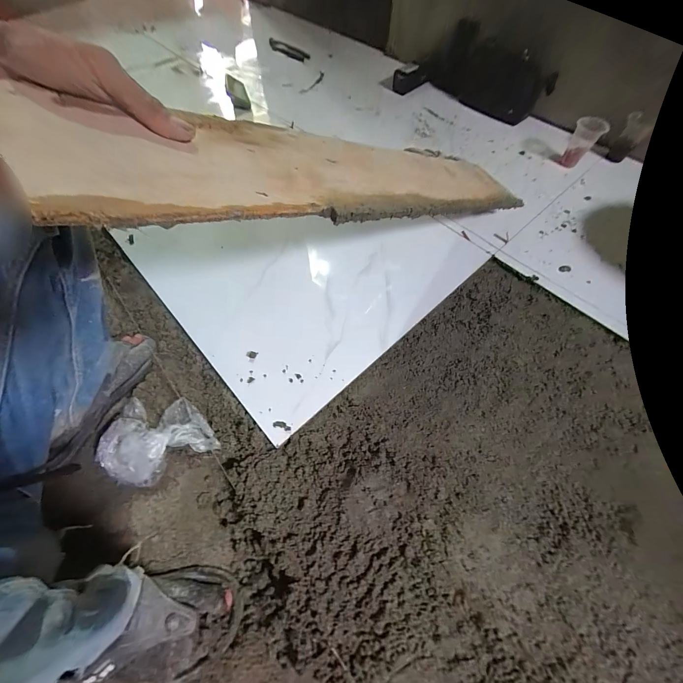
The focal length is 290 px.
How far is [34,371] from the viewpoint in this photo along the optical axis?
34.4 cm

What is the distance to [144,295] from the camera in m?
0.63

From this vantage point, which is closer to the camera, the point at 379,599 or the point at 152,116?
the point at 152,116

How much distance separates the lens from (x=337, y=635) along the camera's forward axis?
1.213 ft

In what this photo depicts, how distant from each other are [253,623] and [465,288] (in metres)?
0.66

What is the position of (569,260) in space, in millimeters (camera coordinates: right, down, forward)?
(492, -176, 628)

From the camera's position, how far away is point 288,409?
49.0cm

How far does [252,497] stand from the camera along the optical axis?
43.7cm

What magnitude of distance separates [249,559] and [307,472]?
147mm

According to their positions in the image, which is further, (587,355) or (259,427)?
(587,355)

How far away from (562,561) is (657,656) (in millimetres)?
123

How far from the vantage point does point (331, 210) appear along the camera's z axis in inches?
10.55

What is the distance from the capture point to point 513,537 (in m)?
0.41

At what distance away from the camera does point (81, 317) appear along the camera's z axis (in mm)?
394

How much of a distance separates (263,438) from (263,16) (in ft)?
5.78

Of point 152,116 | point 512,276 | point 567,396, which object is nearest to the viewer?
point 152,116

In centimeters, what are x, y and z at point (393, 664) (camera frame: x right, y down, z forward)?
(6.2, 38.2, 34.5)

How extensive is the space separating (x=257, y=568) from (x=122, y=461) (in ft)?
0.87

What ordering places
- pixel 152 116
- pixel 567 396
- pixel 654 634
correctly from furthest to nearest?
pixel 567 396 → pixel 654 634 → pixel 152 116

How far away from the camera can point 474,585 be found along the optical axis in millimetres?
385

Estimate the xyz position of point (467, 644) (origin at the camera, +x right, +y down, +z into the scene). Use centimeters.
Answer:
(15.4, 37.0, 35.6)

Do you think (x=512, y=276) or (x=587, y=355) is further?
(x=512, y=276)

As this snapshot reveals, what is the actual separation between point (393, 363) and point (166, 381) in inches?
16.81
